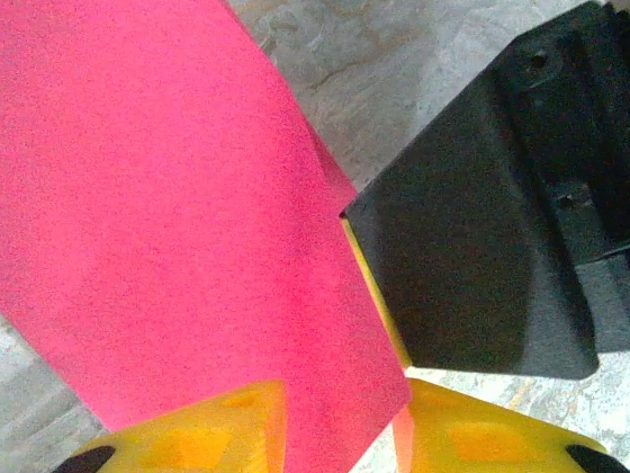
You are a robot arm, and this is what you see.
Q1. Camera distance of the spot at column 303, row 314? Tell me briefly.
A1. The camera sees the spot at column 303, row 314 at a depth of 134 millimetres.

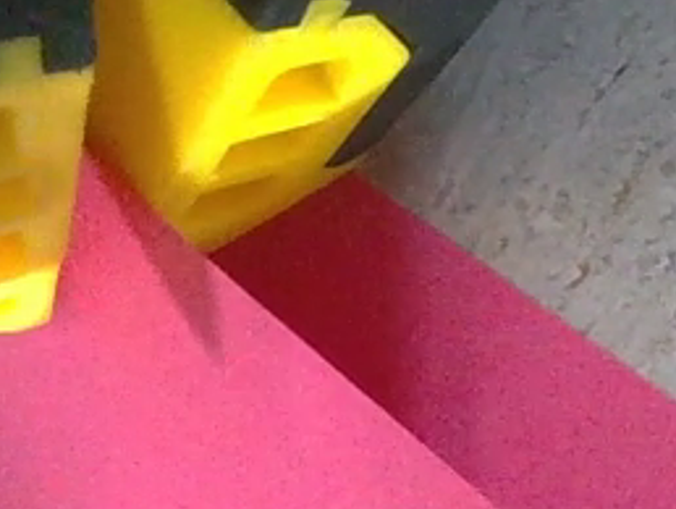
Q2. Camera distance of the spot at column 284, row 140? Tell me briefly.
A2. The camera sees the spot at column 284, row 140 at a depth of 107 millimetres.

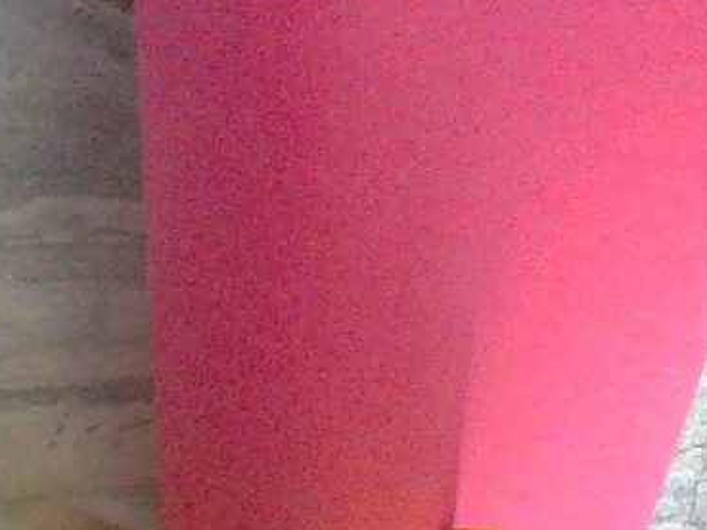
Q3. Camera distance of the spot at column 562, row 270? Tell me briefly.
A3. The camera sees the spot at column 562, row 270 at a depth of 85 millimetres.

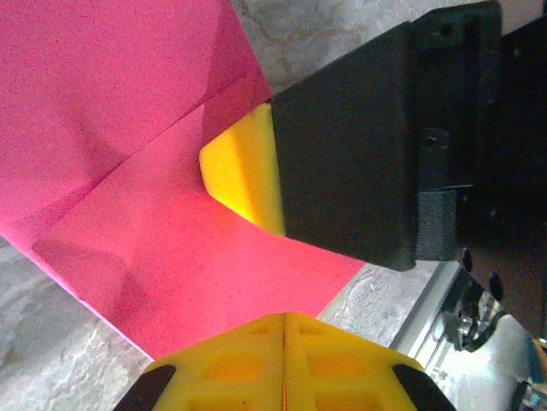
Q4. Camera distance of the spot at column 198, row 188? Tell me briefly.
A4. The camera sees the spot at column 198, row 188 at a depth of 115 millimetres.

